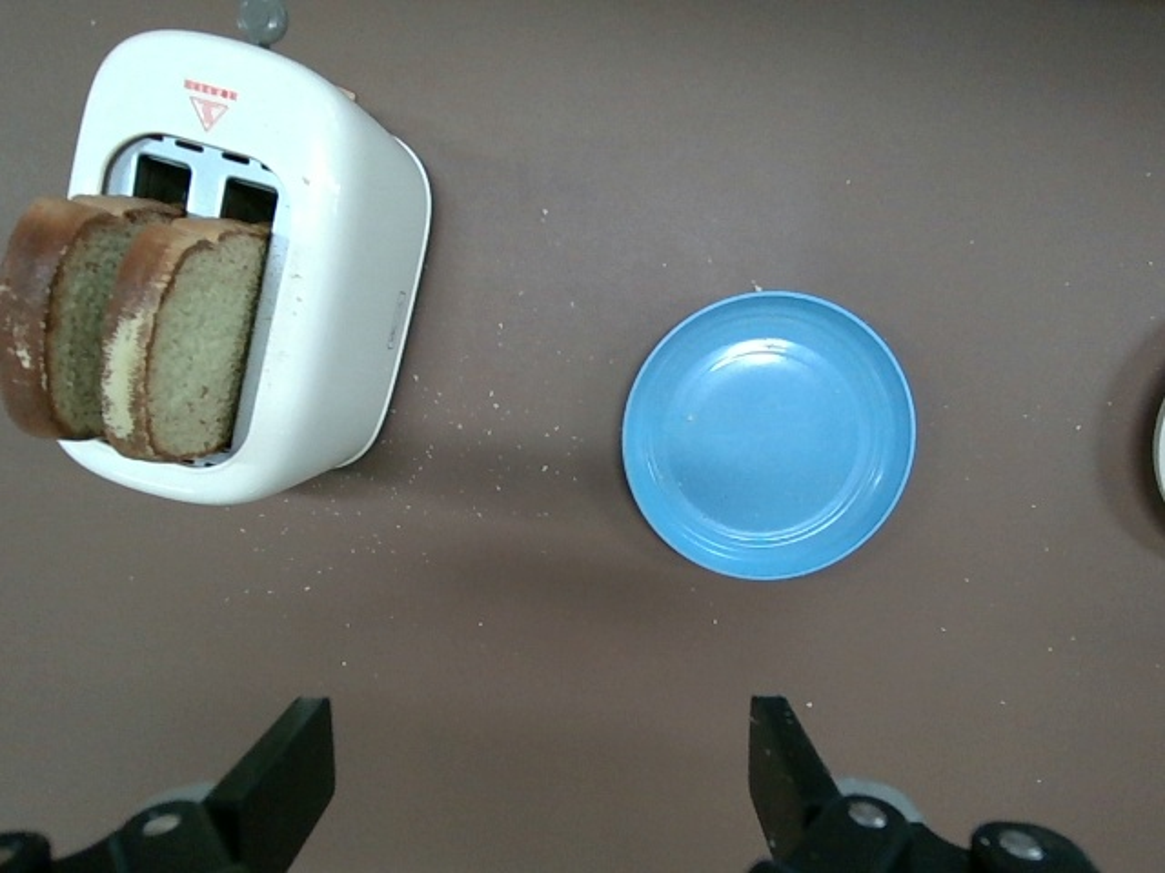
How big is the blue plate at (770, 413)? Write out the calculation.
Actual span ≈ 19.7 cm
Opposite edges: (637, 501), (899, 370)
Apparent span = √((899 - 637)² + (501 - 370)²) = 293 px
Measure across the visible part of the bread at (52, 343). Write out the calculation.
Actual span ≈ 10.0 cm
Opposite edges: (21, 427), (106, 197)
Apparent span = √((106 - 21)² + (427 - 197)²) = 245 px
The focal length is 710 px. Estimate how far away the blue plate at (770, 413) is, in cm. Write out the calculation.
Distance = focal length · actual span / apparent span = 710 · 19.7 / 293 = 47.7 cm
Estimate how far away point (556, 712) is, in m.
0.54
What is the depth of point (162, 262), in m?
0.26
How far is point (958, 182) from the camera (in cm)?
47.5
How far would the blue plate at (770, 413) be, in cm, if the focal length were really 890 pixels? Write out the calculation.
Distance = focal length · actual span / apparent span = 890 · 19.7 / 293 = 59.8 cm
